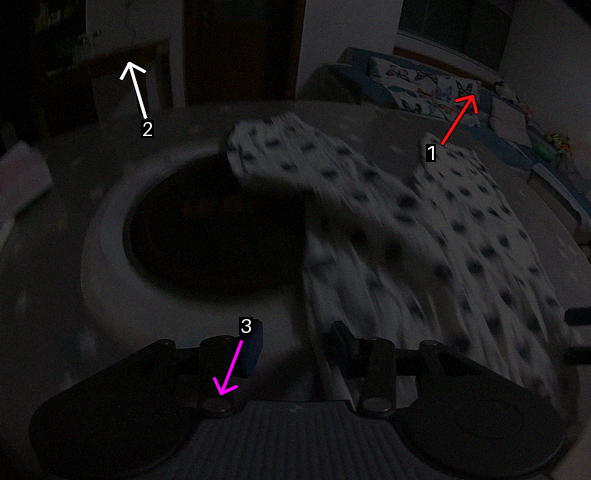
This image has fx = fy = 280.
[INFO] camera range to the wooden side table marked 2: 35.5 in
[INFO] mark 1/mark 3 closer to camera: Mark 3
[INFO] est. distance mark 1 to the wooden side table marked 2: 103.1 in
